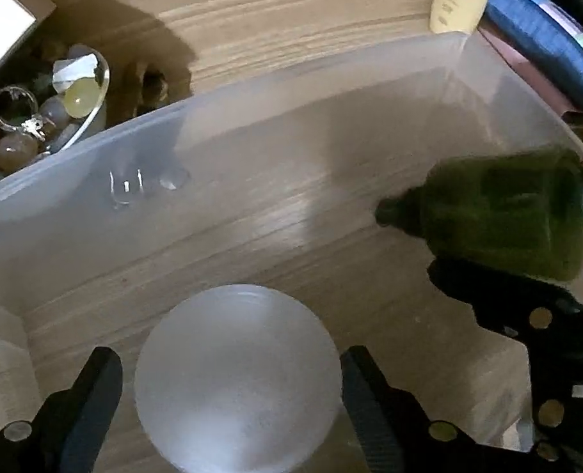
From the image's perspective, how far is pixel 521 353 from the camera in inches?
6.25

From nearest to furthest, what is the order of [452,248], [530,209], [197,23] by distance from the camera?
[530,209], [452,248], [197,23]

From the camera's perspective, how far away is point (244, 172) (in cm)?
15.7

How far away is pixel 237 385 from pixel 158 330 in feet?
0.101

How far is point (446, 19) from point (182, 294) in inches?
11.04

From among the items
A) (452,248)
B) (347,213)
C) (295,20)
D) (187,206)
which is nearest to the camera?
(452,248)

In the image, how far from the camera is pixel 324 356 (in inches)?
4.71

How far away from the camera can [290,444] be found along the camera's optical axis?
0.105 m

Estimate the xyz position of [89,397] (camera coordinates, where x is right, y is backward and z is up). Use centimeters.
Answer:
(-4.8, -8.0, -3.9)

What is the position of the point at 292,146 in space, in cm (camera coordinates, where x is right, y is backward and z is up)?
(0.1, -15.9, 3.7)

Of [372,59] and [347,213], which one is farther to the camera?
[347,213]

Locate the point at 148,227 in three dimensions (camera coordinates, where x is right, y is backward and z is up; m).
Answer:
(-0.058, -0.153, 0.004)

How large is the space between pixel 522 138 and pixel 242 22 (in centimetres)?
18.2

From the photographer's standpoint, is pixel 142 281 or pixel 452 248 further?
pixel 142 281

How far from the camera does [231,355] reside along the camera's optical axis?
0.376 ft

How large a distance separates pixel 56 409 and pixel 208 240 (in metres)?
0.108

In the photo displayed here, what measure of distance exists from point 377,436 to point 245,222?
0.386 feet

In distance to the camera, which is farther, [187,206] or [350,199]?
[350,199]

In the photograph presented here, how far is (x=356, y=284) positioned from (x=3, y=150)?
0.157 meters

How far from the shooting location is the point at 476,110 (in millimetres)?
170

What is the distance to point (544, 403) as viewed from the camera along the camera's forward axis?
7.8 cm

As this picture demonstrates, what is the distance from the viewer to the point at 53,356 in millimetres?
140

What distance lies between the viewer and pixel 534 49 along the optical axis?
0.229 m
